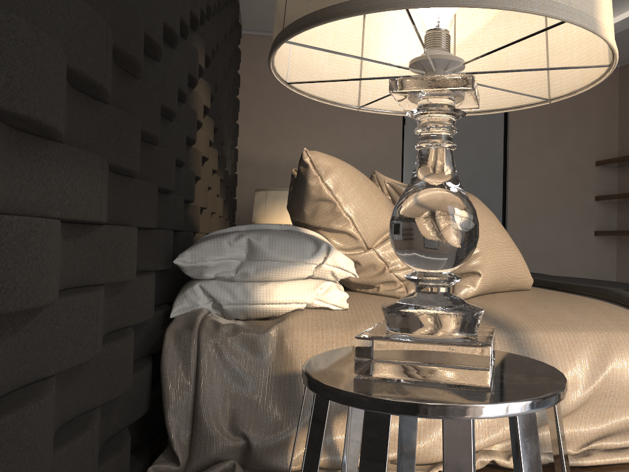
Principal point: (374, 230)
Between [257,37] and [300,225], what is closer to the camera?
[300,225]

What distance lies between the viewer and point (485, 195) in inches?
194

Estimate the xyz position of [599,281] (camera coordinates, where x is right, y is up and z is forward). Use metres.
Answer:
(0.98, -0.22, 2.34)

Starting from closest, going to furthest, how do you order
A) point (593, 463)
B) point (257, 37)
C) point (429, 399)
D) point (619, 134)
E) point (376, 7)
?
point (376, 7) → point (429, 399) → point (593, 463) → point (257, 37) → point (619, 134)

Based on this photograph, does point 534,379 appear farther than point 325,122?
No

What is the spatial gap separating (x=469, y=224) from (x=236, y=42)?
3.45m

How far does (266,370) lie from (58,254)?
66 centimetres

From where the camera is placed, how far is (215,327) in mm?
1235

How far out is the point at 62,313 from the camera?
2.30 feet

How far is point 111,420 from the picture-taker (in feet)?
3.32

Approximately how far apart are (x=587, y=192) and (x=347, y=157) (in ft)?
7.46

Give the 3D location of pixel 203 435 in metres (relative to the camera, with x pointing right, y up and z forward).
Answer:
(-0.35, -0.42, 1.10)

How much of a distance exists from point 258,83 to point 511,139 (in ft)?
7.52

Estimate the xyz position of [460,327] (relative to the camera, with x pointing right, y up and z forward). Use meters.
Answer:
(0.11, -0.12, 0.69)

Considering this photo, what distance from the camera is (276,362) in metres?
1.23

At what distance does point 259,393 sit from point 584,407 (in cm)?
80

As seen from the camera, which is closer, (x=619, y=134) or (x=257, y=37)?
(x=257, y=37)

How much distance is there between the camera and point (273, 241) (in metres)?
1.42

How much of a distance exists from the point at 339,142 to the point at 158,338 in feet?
11.5

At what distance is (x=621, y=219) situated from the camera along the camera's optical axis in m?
5.05

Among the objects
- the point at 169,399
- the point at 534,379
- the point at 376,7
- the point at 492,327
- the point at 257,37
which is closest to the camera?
the point at 376,7

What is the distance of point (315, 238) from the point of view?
1.46 meters

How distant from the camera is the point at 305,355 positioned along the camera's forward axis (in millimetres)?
1229
